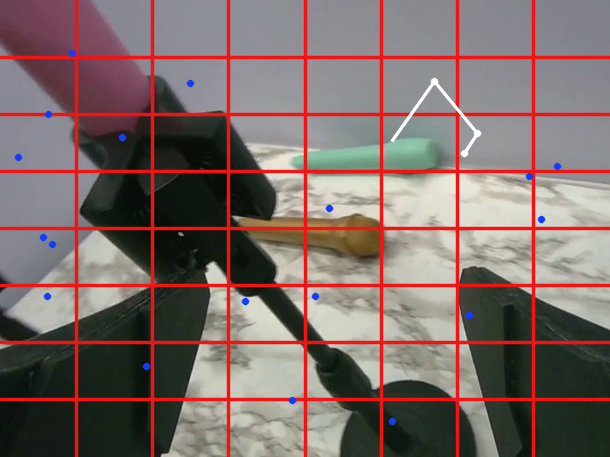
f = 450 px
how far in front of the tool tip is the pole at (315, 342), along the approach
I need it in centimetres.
2.3 cm from the fingertips.
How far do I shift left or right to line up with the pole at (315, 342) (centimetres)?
Something like 1.3 cm left.
